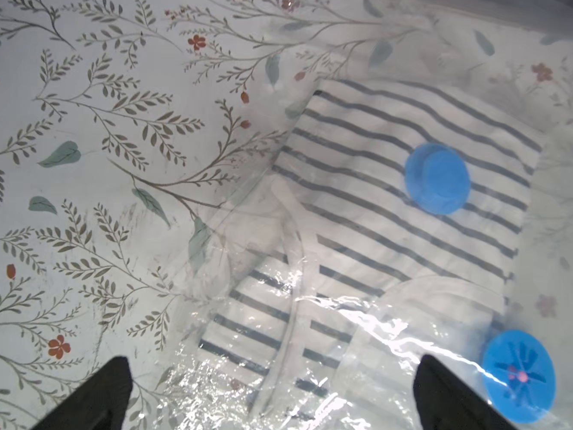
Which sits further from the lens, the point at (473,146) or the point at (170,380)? the point at (473,146)
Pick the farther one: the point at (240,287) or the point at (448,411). the point at (240,287)
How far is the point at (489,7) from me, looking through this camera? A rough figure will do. 0.28m
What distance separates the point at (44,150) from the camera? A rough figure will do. 0.22m
